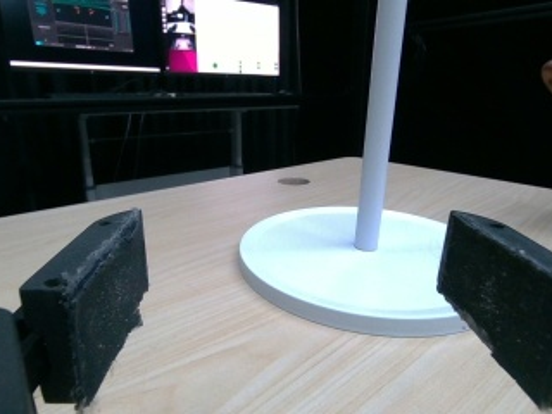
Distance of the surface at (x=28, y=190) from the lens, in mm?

1248

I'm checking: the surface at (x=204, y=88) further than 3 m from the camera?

no

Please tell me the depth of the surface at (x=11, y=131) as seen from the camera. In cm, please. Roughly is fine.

118

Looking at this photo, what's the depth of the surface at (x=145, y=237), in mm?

358

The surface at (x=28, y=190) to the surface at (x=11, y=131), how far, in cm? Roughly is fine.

20

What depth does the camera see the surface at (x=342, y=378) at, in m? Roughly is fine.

0.19

